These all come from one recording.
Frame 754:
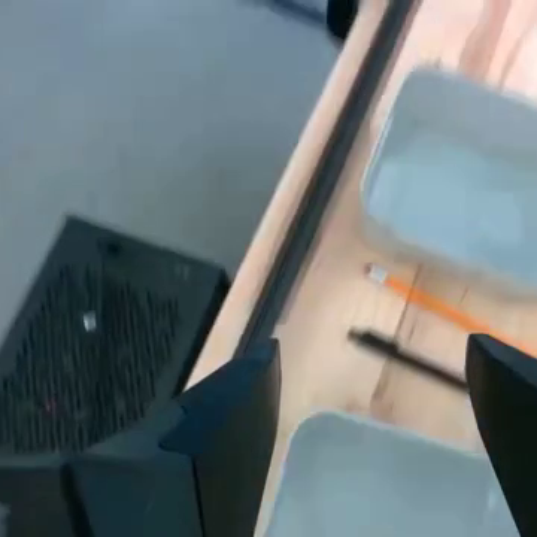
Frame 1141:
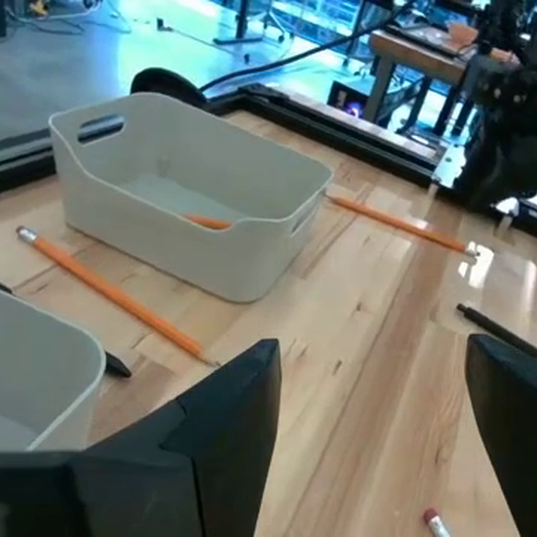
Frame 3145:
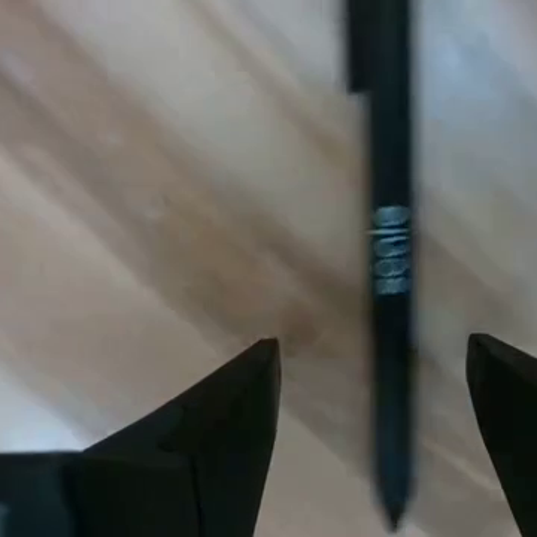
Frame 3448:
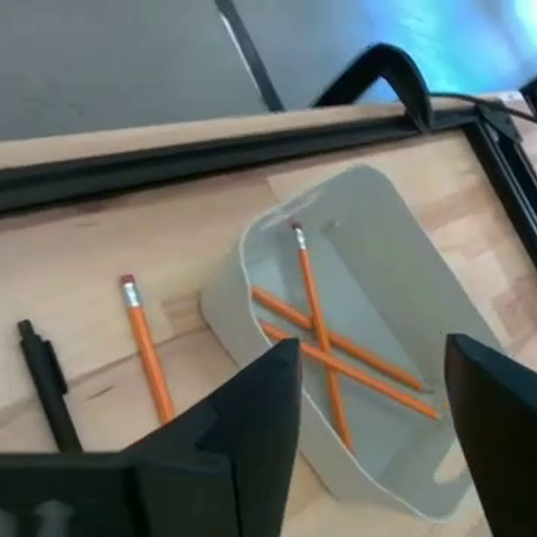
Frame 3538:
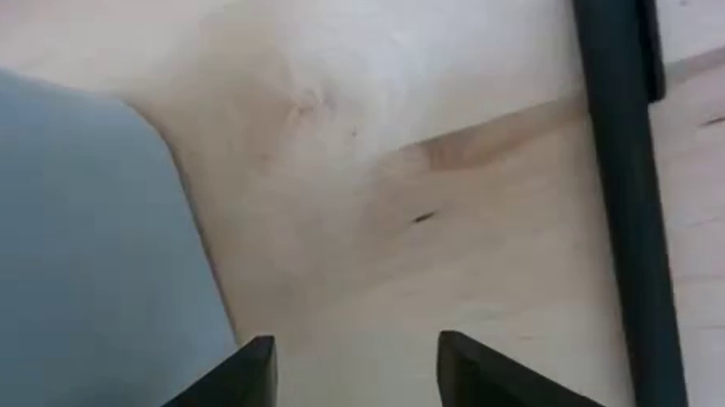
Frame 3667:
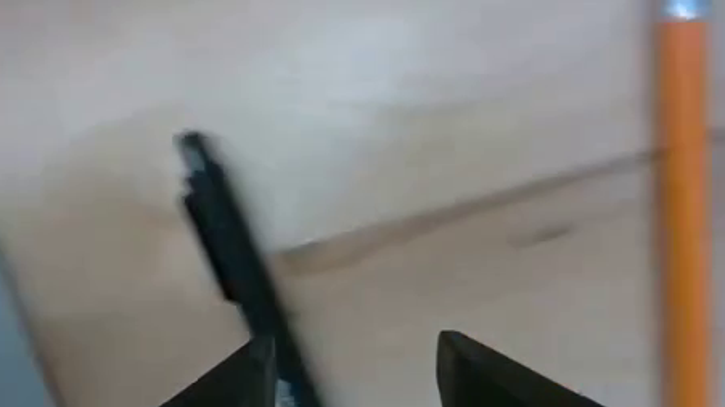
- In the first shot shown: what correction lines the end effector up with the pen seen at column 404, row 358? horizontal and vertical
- right: 2.1 inches, then down: 5.8 inches
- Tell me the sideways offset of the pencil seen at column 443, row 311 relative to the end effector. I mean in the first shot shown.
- right: 3.5 inches
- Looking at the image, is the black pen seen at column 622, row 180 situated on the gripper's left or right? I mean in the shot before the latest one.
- right
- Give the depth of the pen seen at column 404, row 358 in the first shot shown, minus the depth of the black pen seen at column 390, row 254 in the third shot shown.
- 11.7 inches
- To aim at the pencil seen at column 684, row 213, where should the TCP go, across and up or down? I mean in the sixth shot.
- right: 2.8 inches, then up: 1.1 inches
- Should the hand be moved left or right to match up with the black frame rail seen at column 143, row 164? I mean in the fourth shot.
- left
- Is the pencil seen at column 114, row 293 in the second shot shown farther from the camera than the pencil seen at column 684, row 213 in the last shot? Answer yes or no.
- yes
